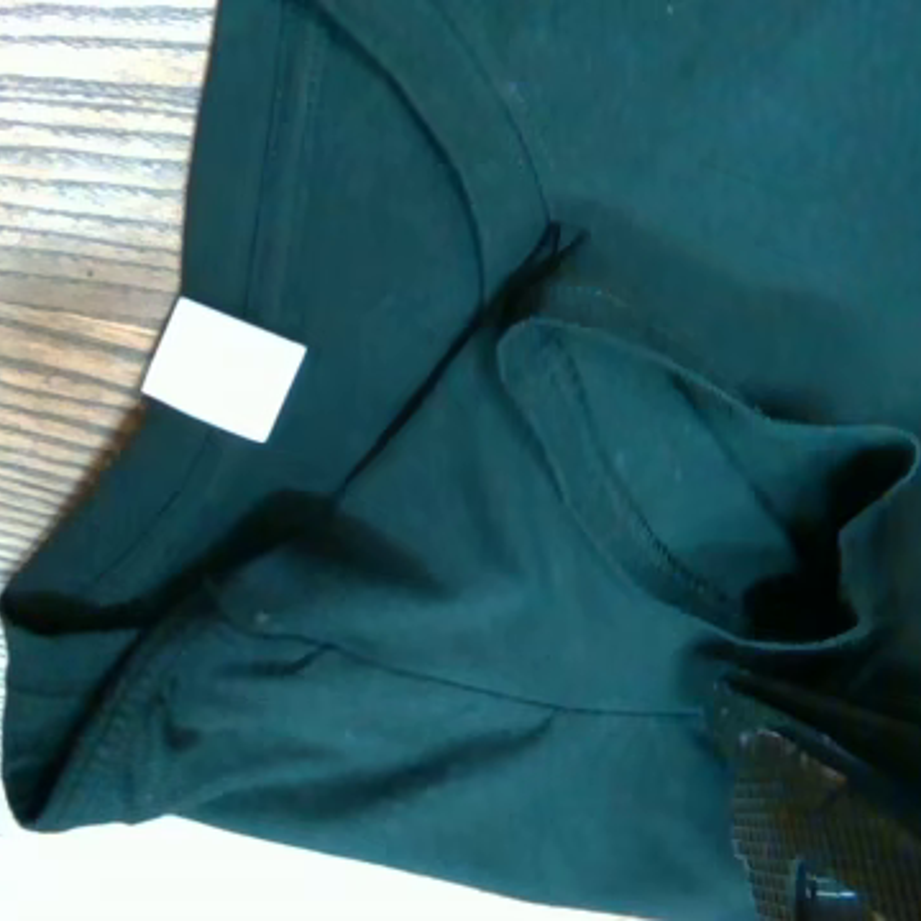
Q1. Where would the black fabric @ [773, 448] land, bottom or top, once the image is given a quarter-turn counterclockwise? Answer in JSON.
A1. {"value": "top"}

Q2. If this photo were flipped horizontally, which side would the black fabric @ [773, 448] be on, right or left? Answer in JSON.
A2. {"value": "left"}

